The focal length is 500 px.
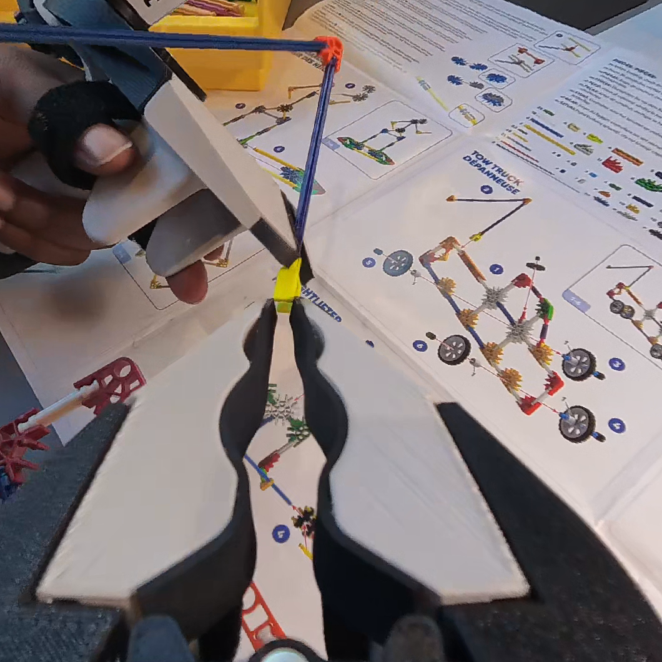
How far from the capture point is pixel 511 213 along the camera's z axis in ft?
0.952

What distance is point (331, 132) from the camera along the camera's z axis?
33.0 cm

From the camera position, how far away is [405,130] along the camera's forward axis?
1.083 feet

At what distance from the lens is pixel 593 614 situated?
0.206 feet

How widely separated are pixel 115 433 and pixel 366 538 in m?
0.046

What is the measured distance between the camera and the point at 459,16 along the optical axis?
1.348 feet

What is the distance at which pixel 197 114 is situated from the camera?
15.2cm

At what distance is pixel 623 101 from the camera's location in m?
0.345

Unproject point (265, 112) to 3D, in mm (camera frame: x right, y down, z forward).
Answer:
(-46, -146, 343)

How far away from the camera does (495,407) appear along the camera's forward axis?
222 millimetres

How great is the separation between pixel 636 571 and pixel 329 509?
6.62 inches

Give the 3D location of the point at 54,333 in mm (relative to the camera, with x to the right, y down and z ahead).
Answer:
(-138, 2, 239)

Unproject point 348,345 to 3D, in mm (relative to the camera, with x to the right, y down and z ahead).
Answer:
(3, 3, 113)

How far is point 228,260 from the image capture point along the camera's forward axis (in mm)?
268
